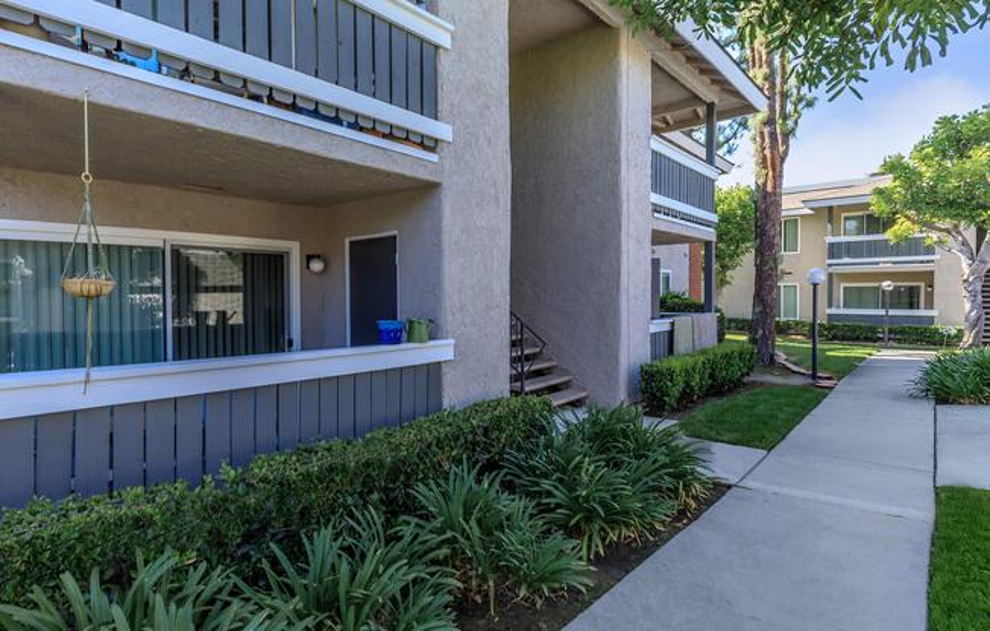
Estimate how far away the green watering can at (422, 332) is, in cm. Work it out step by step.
Edge pixels: (406, 327), (434, 327)
Actual size ≈ 29.6 cm
Size in pixels = 434 − 406 = 28 px
Focal length ≈ 530 px
Depth = focal length × actual size / size in pixels = 530 × 29.6 / 28 = 560.3 cm
